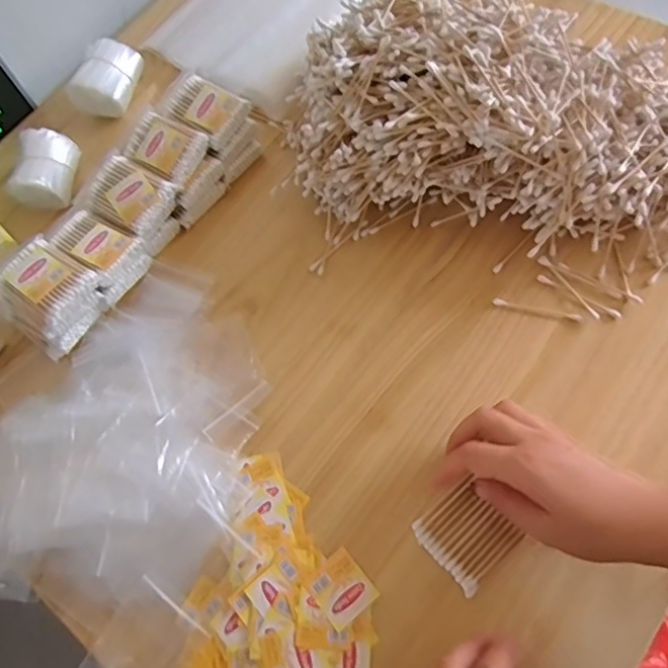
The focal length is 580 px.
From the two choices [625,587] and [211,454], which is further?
[211,454]

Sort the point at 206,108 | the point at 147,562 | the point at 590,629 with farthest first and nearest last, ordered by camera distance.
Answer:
the point at 206,108 > the point at 147,562 > the point at 590,629

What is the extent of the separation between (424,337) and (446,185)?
0.13m

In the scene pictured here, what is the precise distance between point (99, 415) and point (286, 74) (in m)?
0.38

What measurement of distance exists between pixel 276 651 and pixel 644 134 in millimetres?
479

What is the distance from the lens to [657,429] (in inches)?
16.58

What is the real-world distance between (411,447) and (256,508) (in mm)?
131

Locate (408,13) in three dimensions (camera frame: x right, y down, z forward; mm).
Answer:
(65, -279, 501)

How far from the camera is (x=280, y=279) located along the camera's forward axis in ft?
1.73

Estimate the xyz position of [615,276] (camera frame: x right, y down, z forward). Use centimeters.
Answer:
(23.5, -4.8, 47.9)

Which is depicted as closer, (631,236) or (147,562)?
(147,562)

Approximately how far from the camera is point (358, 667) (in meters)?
0.40

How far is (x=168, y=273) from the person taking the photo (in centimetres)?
54.6

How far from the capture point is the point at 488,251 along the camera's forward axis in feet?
1.66

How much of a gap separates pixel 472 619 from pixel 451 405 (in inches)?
6.00

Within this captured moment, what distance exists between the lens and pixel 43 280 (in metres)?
0.48

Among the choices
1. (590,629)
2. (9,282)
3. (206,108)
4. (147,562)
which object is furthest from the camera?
(206,108)

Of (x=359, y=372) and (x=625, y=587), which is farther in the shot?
(x=359, y=372)

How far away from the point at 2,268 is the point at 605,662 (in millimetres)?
546

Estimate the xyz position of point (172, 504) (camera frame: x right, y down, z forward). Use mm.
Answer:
(-123, 130, 439)

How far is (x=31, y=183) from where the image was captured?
1.854ft

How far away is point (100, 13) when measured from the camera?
68.0cm

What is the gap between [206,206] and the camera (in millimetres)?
563
